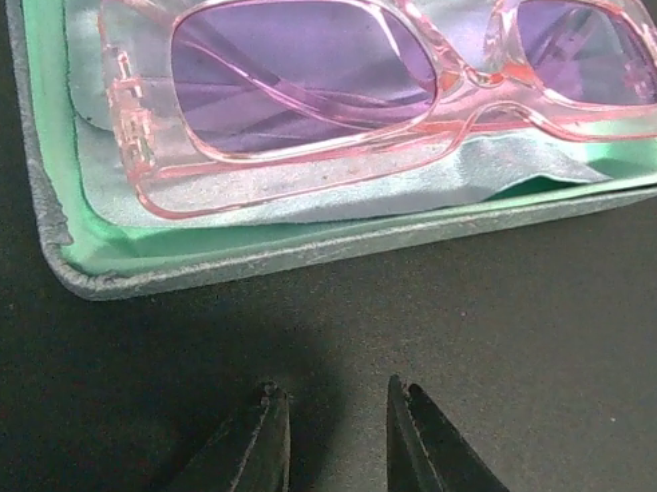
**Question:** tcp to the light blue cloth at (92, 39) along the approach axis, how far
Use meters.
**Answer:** 0.026 m

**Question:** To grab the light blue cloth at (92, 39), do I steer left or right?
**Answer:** left

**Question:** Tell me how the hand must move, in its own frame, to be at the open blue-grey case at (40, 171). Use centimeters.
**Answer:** 4.7 cm left, 4.4 cm up and 0.5 cm forward

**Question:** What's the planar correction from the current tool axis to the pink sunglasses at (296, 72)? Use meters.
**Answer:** 0.009 m left and 0.056 m up

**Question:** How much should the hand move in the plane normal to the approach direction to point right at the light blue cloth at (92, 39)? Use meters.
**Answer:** 0.045 m left and 0.062 m up

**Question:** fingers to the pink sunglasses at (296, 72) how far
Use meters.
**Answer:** 0.063 m

